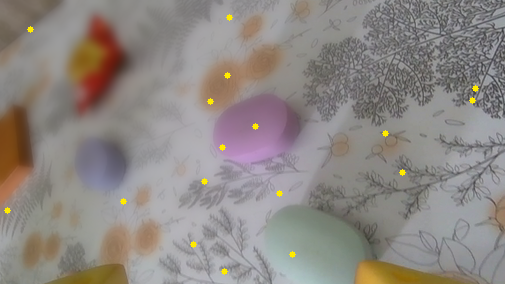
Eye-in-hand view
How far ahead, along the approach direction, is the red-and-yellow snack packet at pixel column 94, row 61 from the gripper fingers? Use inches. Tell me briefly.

It's 12.5 inches.

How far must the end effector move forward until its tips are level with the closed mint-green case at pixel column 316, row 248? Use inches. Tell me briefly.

2.8 inches from the fingertips.

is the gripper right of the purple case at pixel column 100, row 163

Yep

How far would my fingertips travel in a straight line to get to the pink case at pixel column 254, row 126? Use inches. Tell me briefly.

Estimated at 5.6 inches.

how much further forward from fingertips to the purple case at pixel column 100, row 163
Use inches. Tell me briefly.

About 8.3 inches, forward only.

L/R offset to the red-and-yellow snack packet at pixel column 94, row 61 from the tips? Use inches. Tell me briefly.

About 6.2 inches to the left, I think.

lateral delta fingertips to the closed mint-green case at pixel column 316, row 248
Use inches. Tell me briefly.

Close to 1.6 inches to the right.

